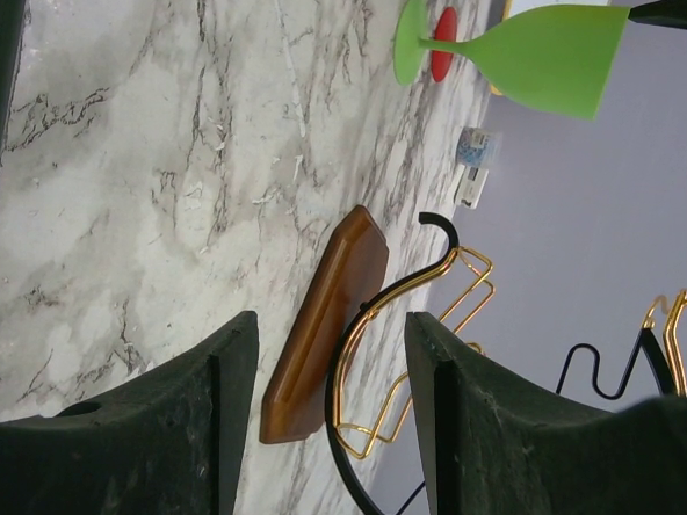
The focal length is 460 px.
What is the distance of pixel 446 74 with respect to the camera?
0.52 metres

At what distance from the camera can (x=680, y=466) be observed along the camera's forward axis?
32mm

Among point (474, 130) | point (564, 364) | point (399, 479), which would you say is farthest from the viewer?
point (399, 479)

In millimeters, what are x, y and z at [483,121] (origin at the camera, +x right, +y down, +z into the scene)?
(247, -241, 801)

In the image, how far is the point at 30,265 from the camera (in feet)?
0.54

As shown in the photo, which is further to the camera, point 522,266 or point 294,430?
point 522,266

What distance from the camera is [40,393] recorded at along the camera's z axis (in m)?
0.18

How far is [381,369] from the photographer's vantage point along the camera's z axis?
2.166 feet

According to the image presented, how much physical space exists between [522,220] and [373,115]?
1.589ft

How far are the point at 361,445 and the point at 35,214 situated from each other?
61.5 cm

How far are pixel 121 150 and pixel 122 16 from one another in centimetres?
4.9

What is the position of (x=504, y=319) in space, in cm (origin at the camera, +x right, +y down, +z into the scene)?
(27.9, 10.8, 78.6)

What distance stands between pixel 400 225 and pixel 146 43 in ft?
1.28

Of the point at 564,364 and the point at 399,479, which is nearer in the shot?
the point at 564,364

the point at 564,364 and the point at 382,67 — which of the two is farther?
the point at 564,364

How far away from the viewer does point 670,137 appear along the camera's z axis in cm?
68.4

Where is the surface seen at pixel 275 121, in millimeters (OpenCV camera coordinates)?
(-39, -79, 267)

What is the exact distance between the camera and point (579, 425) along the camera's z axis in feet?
0.14

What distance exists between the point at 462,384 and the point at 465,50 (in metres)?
0.36

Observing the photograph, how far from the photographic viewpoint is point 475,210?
2.649 feet

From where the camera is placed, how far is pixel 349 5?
30.3 cm

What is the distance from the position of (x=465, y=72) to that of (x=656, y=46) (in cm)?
34.6

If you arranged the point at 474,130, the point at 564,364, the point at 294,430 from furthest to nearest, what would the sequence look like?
the point at 564,364
the point at 474,130
the point at 294,430
